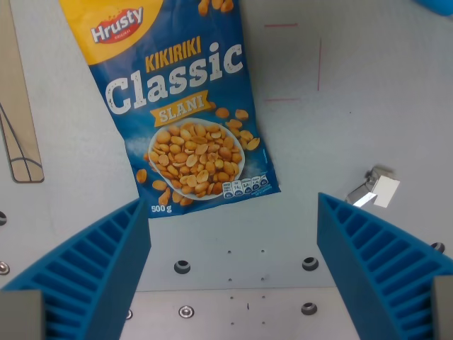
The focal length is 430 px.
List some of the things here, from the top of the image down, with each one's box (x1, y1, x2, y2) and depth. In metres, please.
blue peanut bag: [60, 0, 280, 217]; 0.359 m
brown wooden board: [0, 0, 44, 183]; 0.408 m
small metal bracket: [345, 166, 400, 208]; 0.417 m

